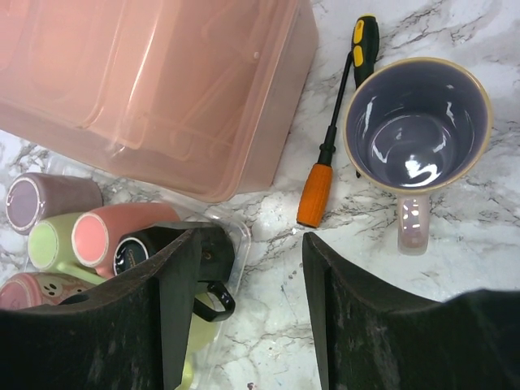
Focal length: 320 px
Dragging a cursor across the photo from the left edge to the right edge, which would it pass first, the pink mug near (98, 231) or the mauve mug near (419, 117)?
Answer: the pink mug
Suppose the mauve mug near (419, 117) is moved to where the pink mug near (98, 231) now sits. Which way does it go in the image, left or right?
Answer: left
